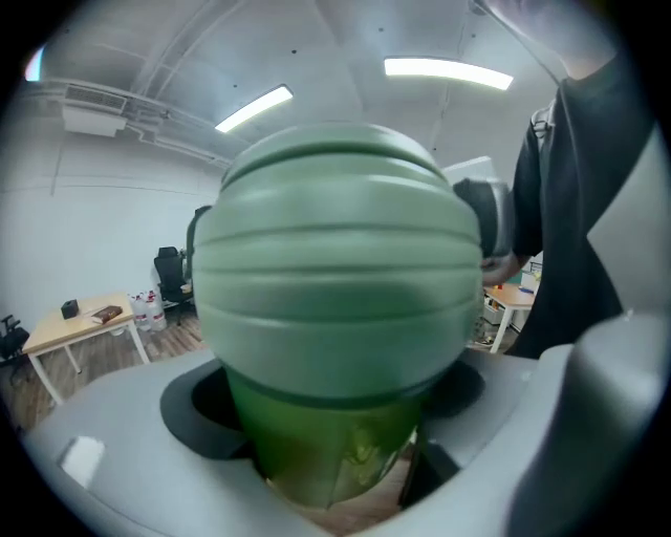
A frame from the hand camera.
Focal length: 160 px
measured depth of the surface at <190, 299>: 2.40 m
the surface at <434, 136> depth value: 2.57 m
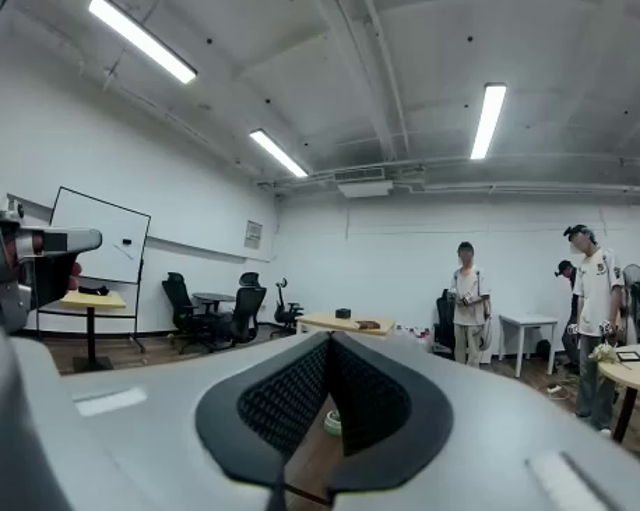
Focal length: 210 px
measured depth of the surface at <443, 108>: 2.26 m
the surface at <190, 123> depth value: 2.70 m
